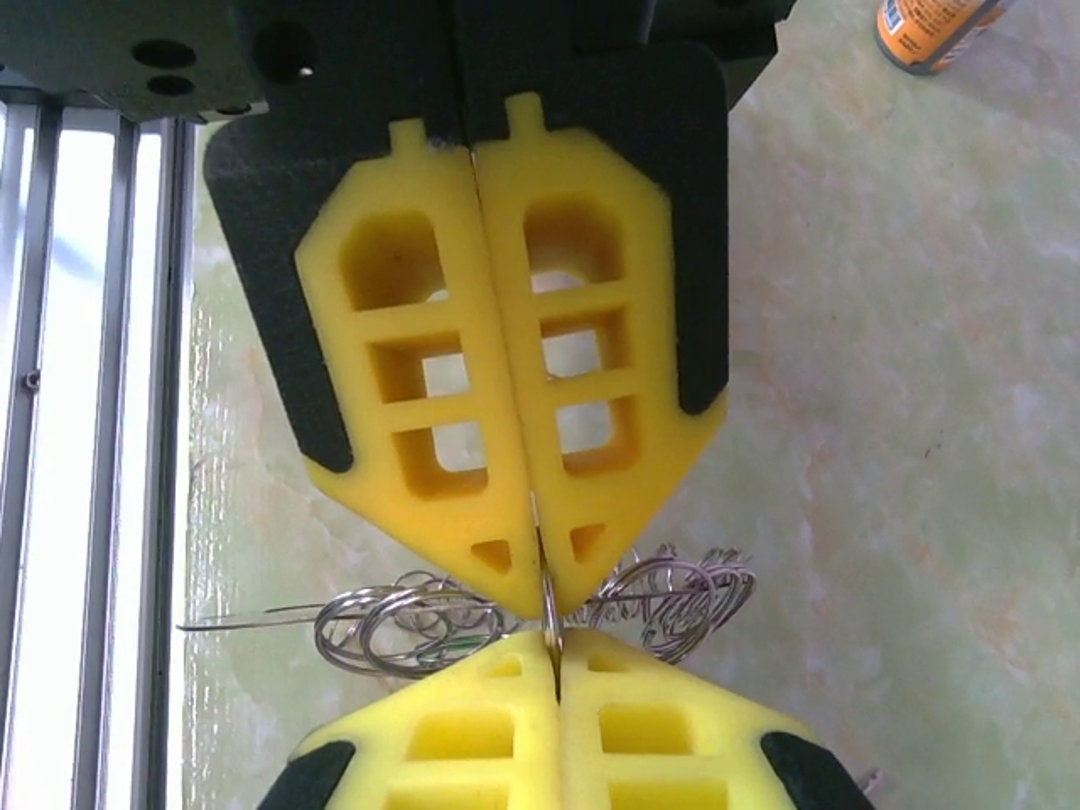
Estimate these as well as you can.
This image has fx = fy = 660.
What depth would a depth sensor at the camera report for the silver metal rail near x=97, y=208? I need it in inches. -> 10.6 inches
